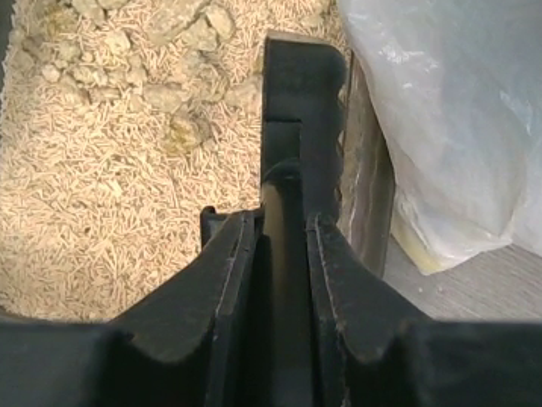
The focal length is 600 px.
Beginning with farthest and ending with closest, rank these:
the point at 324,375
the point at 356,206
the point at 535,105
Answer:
the point at 356,206 → the point at 535,105 → the point at 324,375

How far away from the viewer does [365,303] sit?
89 mm

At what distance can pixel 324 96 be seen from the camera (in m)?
0.181

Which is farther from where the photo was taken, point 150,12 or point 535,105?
point 150,12

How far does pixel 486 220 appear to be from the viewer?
0.247 m

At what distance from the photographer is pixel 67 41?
351 millimetres

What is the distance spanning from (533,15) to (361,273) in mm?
114

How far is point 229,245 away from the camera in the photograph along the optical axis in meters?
0.120

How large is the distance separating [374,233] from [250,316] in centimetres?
18.0

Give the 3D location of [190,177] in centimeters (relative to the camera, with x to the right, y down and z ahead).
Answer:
(-4.8, -1.6, 35.3)

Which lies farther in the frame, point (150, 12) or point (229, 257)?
point (150, 12)

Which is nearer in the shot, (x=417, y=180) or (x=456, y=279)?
(x=417, y=180)

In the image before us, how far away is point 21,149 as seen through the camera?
36.7cm

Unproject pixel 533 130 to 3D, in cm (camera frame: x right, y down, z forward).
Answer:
(9.0, -2.5, 19.9)

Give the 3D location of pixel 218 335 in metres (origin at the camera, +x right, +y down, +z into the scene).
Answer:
(-0.007, 0.017, 0.077)

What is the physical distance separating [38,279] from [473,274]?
26.2 cm

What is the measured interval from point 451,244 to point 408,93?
116mm

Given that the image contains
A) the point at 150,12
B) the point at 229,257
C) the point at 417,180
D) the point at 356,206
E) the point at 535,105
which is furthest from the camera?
the point at 150,12

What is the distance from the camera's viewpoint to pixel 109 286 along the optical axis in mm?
361

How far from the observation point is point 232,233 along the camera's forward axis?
12.7cm

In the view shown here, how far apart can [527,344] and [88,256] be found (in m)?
0.351

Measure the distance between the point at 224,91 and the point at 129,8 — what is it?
0.077 m

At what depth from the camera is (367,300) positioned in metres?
0.091
